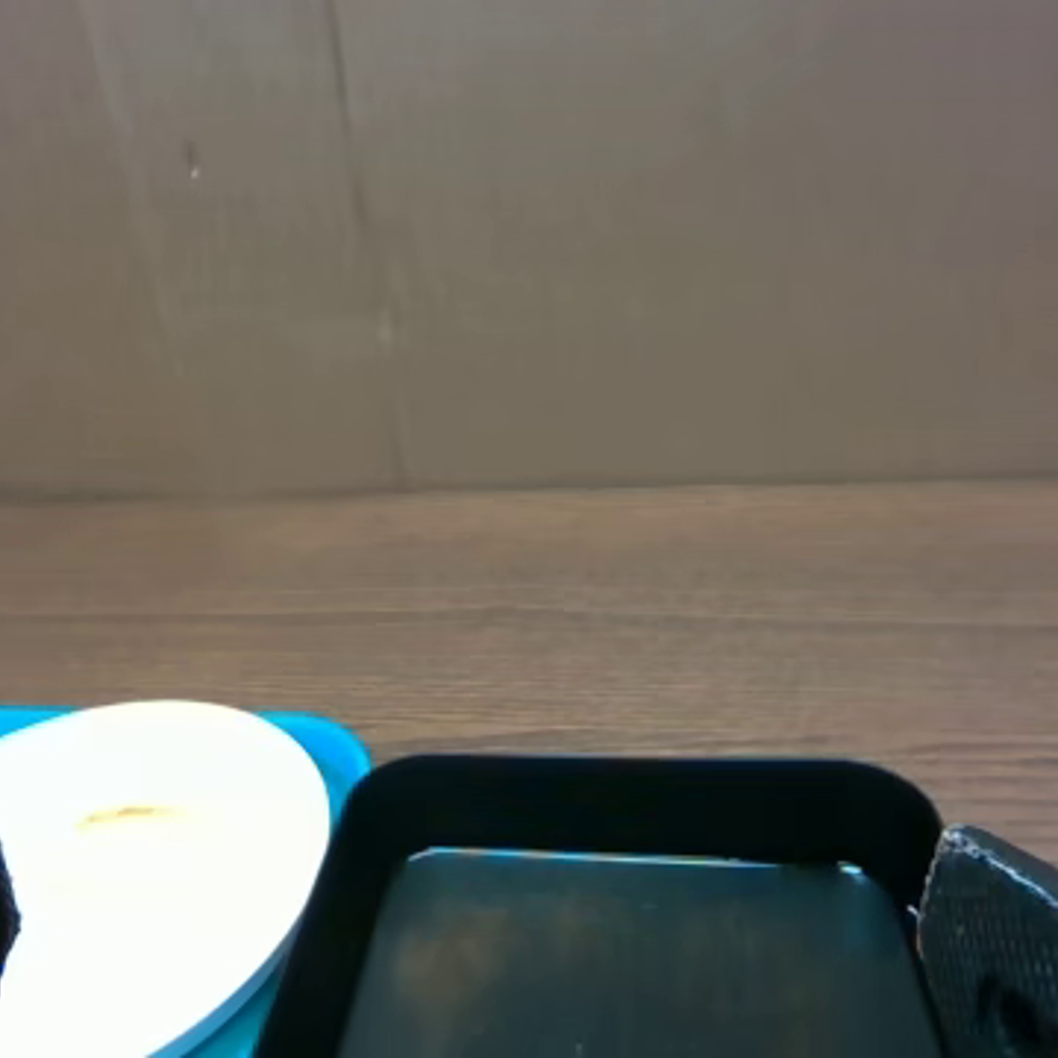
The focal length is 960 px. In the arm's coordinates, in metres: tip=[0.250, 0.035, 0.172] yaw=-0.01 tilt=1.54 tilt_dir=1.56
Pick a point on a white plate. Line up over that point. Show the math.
White plate: at (154, 797)
Where the gripper would land: below the image
Offset right in the image ≈ -0.145 m
Offset up in the image ≈ 0.226 m
Image right, in the arm's axes = (cos(yaw), sin(yaw)) = (cos(-0.01), sin(-0.01)) = (1.000, -0.010)
Image up, in the arm's axes = (-sin(yaw), cos(yaw)) = (0.010, 1.000)
Move = offset right × image right + offset up × image up = -0.145 × (1.000, -0.010) + 0.226 × (0.010, 1.000) = (-0.143, 0.227) m
New position = tip + move = (0.250, 0.035) + (-0.143, 0.227) = (0.107, 0.262) m
Distance to move = √((-0.143)² + 0.227²) = 0.268 m
Lined up to begin with (within 0.02 m)? 0.268 ≥ 0.02, so no
